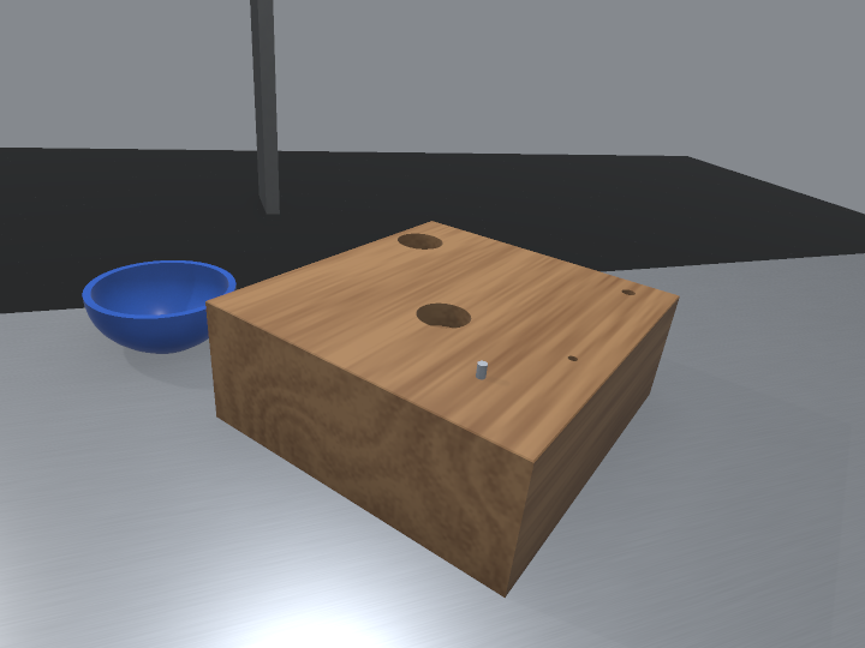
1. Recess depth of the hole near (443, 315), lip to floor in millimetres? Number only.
13
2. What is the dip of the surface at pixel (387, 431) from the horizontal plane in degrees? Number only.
90
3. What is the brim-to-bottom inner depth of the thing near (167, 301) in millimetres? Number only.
34
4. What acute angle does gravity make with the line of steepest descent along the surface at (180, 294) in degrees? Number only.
34
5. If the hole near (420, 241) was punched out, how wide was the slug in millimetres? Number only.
29
